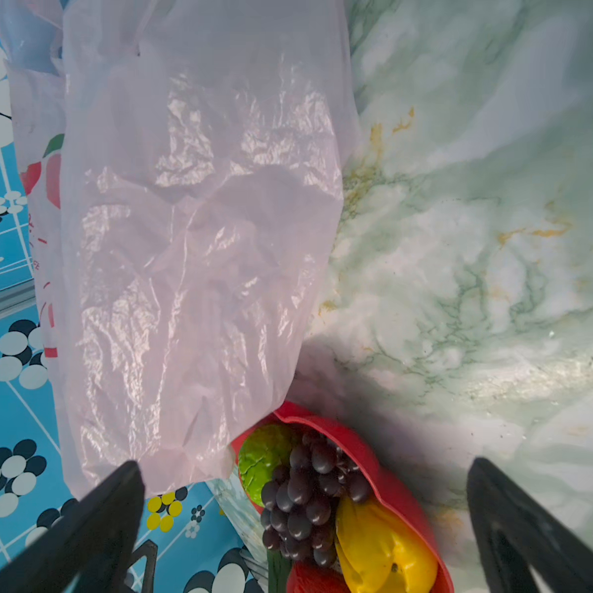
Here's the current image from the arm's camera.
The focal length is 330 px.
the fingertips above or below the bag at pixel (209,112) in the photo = below
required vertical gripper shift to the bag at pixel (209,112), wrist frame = 8.8 cm up
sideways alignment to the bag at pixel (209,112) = 4.0 cm to the left
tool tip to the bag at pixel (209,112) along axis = 10.1 cm
